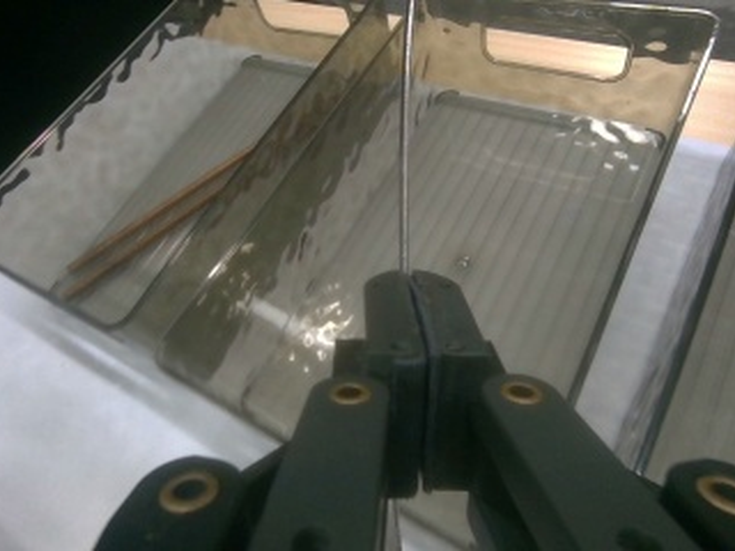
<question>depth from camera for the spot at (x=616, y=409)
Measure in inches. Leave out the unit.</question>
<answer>8.9</answer>
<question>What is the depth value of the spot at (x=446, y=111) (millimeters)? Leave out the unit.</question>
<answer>345</answer>
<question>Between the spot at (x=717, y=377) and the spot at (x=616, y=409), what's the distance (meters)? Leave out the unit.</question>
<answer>0.047</answer>
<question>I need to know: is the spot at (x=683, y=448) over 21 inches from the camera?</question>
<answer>No.</answer>
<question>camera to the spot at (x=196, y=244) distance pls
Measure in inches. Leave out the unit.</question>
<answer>9.3</answer>
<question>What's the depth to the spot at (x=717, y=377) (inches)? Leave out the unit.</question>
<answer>8.8</answer>
